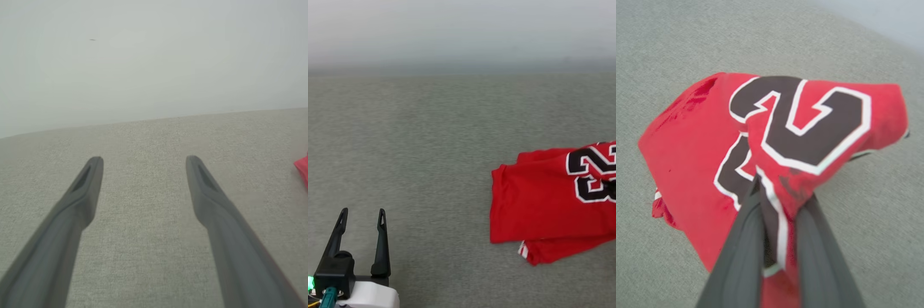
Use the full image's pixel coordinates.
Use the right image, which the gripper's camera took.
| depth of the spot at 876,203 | 20.9 centimetres |
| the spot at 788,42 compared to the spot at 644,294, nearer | the spot at 644,294 |
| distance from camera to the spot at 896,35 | 43.3 centimetres |
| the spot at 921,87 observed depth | 26.9 centimetres |
